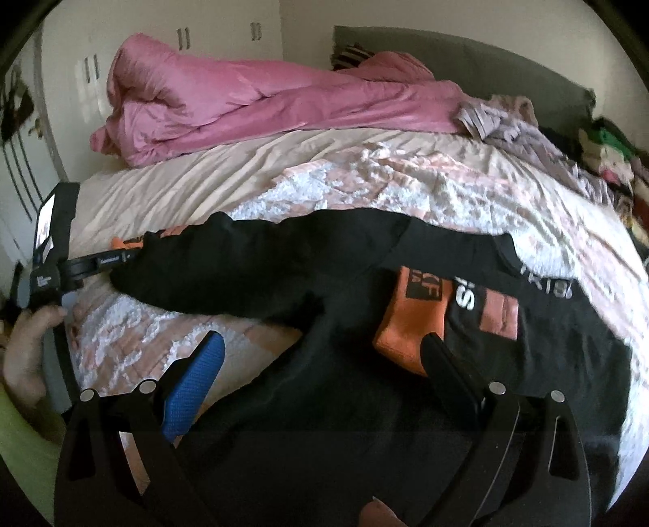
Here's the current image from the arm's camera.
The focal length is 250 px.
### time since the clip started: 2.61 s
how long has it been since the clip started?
it's been 2.61 s since the clip started.

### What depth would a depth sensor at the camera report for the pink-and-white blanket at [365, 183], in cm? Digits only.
37.1

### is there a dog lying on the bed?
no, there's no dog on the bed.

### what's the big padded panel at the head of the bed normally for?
leaning back against in bed

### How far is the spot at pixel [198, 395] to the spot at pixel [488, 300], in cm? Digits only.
22.2

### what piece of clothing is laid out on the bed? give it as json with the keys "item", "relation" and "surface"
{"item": "black long-sleeved top", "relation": "on", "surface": "bed"}

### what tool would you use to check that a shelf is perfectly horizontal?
a spirit level

